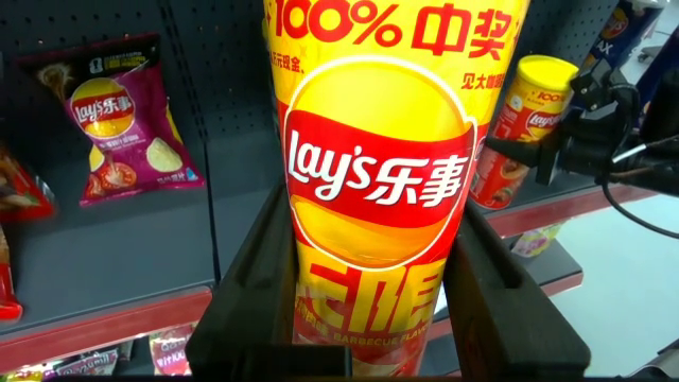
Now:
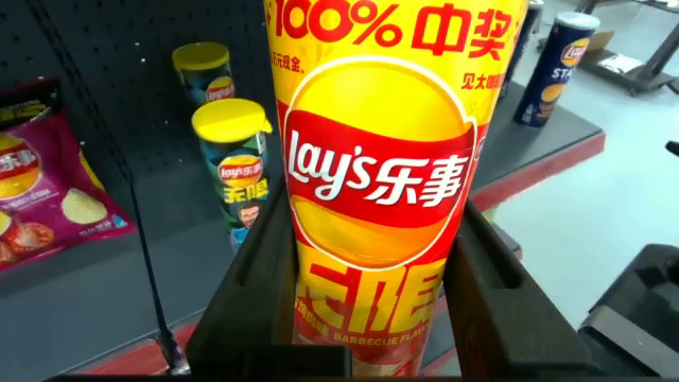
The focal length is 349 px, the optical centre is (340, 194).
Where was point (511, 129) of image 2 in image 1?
hidden
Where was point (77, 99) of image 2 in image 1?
[172, 55]
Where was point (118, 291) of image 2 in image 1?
[183, 238]
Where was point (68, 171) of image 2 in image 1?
[155, 121]
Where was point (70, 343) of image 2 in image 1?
[139, 275]
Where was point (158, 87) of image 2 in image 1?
[243, 52]
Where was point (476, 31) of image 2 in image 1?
on the gripper
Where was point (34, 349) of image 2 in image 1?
[111, 274]
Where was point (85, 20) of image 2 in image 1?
out of view
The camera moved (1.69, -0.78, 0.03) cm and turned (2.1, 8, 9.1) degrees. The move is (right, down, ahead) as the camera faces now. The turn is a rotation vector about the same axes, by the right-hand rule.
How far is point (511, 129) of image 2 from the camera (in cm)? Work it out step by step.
Match in image 1: hidden, so can't triangulate
Depth ≈ 71.5 cm
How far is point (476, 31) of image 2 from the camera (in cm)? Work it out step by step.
Match in image 1: it moves with the camera, so can't triangulate
Depth ≈ 6.4 cm
